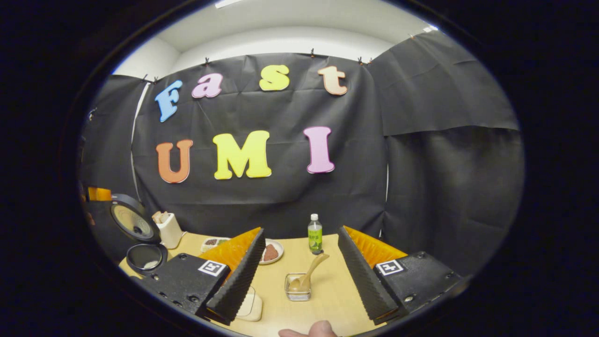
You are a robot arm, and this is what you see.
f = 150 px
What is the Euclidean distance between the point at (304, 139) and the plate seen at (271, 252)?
72.8 centimetres
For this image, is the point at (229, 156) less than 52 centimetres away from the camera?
nope
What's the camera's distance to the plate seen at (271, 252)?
59.5 centimetres
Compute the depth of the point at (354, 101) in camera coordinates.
89.8 centimetres
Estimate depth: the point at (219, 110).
79.7 centimetres
